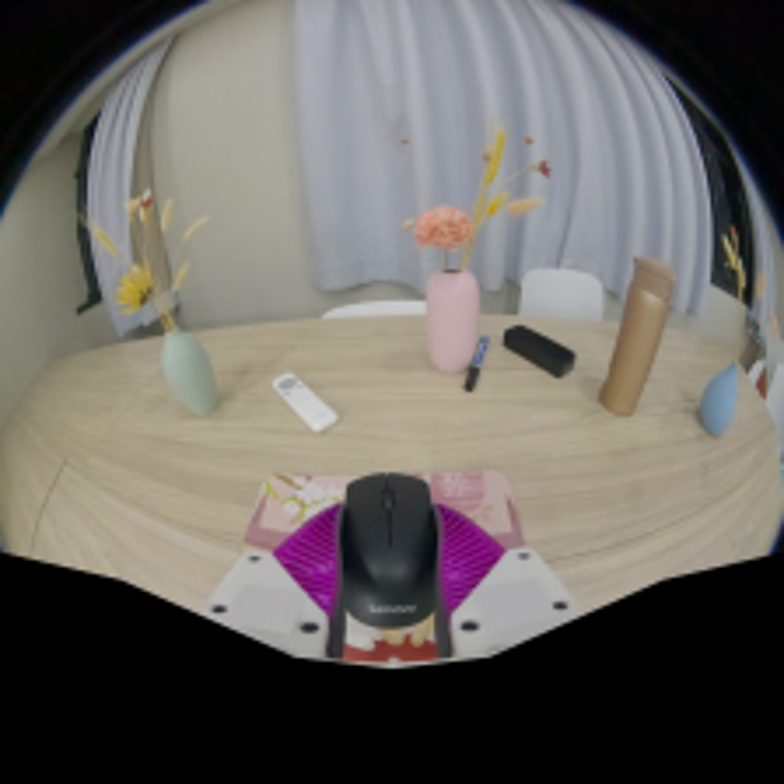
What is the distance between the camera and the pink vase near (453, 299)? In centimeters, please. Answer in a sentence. In camera coordinates, the pink vase near (453, 299) has a depth of 36.3 centimeters.
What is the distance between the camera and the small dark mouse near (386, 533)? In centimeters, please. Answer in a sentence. In camera coordinates, the small dark mouse near (386, 533) has a depth of 12.0 centimeters.
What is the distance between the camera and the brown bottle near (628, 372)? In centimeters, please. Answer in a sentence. In camera coordinates, the brown bottle near (628, 372) has a depth of 30.4 centimeters.
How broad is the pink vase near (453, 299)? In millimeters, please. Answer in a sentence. The real-world width of the pink vase near (453, 299) is close to 65 millimeters.
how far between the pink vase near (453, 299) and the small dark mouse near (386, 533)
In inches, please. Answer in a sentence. The direct distance between the pink vase near (453, 299) and the small dark mouse near (386, 533) works out to 12.2 inches.
